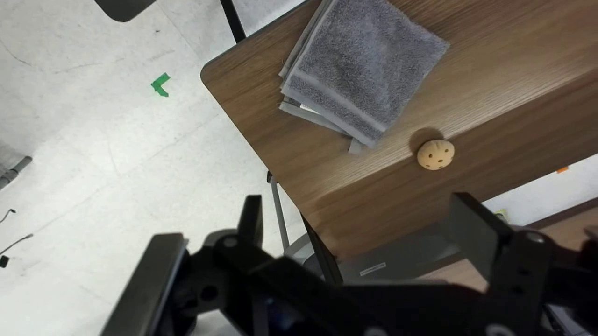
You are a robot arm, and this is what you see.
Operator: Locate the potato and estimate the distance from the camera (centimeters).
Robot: 436,154, 53.5 centimetres
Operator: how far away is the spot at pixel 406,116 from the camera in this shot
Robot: ~51.8 centimetres
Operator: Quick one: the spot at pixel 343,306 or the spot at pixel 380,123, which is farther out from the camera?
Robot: the spot at pixel 380,123
